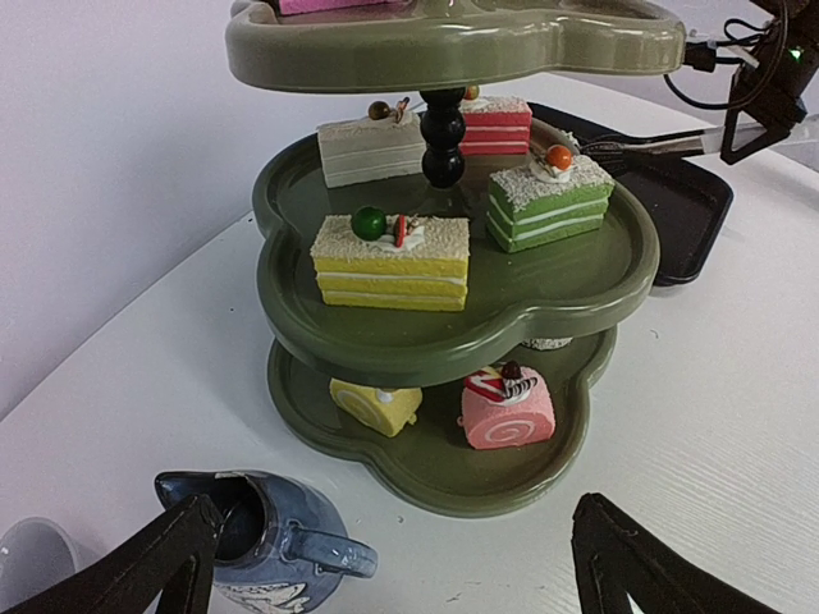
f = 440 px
> What vertical offset, in the gripper frame, lies between the green cake seen at x=544, y=204 and the gripper's approach axis (cm)?
4.5 centimeters up
> I need to center on the pink cake seen at x=502, y=416. Shift left or right?
right
> Checking: how far is the yellow cake seen at x=381, y=409 from my camera right now (cm)?
26.7 centimeters
> How much more must the gripper move forward for its fingers to be level with the green cake seen at x=544, y=204 (cm)?
13.7 centimeters
> Which way should the end effector shift to line up with the green cake seen at x=544, y=204, left or right?
right
> How far must the arm move sideways so the gripper is aligned with the yellow cake seen at x=381, y=409 (cm)?
0.9 centimeters left
> If the gripper moves 8 centimeters in the direction it points, is it still short of the pink cake seen at x=502, y=416, or not? (yes/no)
yes
